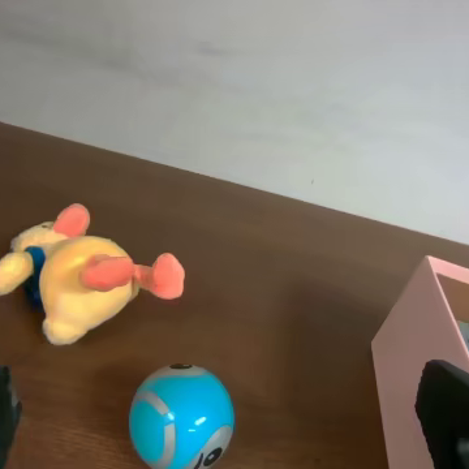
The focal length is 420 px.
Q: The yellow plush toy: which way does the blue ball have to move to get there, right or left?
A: Left.
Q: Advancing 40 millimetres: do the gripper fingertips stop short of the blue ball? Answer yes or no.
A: Yes.
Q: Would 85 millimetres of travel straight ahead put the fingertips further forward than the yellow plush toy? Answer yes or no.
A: No.
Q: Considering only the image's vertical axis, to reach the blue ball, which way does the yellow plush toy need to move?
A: Down.
